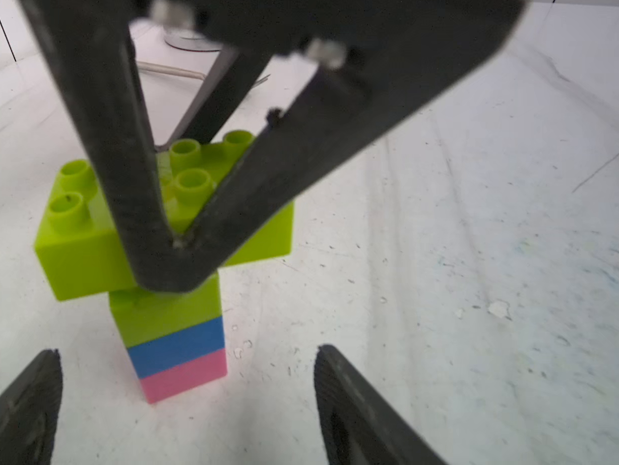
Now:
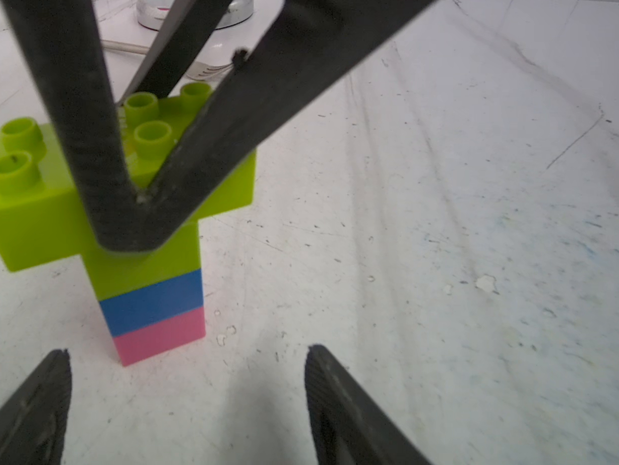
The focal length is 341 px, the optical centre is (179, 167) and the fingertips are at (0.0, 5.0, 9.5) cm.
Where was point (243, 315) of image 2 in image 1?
[258, 330]
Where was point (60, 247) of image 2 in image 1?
[102, 281]
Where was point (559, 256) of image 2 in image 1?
[578, 283]
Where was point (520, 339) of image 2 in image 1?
[531, 365]
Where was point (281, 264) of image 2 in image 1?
[296, 283]
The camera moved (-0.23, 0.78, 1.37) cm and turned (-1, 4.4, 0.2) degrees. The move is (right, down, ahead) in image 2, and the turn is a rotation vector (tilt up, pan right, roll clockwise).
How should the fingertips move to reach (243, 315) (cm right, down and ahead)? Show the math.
Match in image 1: (258, 330)
Lens distortion: small
Corrected for the turn = (258, 330) rotated by (1, -4.4, -0.2) degrees = (231, 320)
Disparity in x = 231 - 243 = -12 px
Pixels from centre = 231 - 179 = 52 px
Depth = (focal length * move right - pixels from centre * move ahead) / disparity = (341 * (-0.23) - 52 * 1.37) / (-12) = (-78.43 - 71.24) / (-12) = -149.67 / (-12) = 12.5 cm
Right of the camera ~ 2.3 cm
Down from the camera ~ 5.1 cm
Offset = (right, down, depth) - fingertips = (2.3, 5.1, 12.5) - (0.0, 5.0, 9.5) = (2.3, 0.1, 3.0) cm
Between the fingers? no
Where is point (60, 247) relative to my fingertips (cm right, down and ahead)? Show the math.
Match in image 1: (102, 281)
Lens distortion: small, but non-square pixels can throw off triangulation
Depth by eye ~ 7.6 cm
Right of the camera = (x - centre x) * depth / focal length = (60 - 179) * 7.6 / 341 = -2.7 cm
Down from the camera = (y - centre y) * depth / focal length = (247 - 167) * 7.6 / 341 = 1.8 cm
Offset = (right, down, depth) - fingertips = (-2.7, 1.8, 7.6) - (0.0, 5.0, 9.5) = (-2.7, -3.2, -1.9) cm
Between the fingers? no
